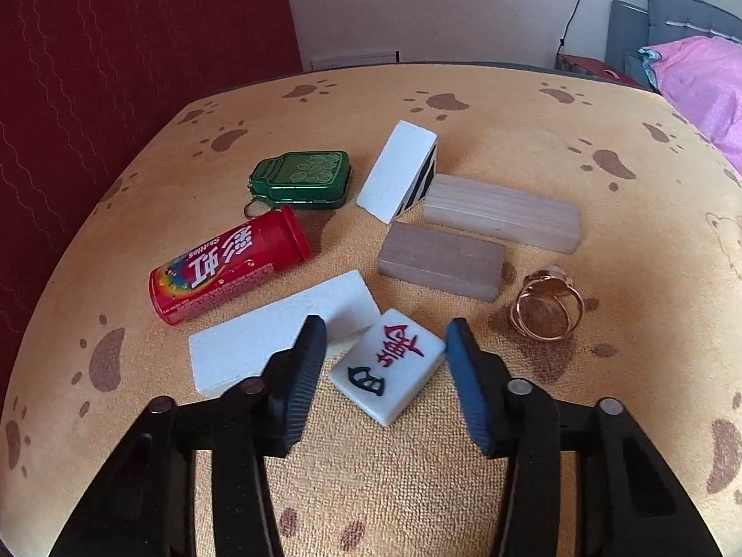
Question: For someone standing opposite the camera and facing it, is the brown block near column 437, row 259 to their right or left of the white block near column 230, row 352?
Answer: Left.

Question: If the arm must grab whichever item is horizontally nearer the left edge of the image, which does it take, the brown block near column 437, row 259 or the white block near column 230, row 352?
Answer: The white block.

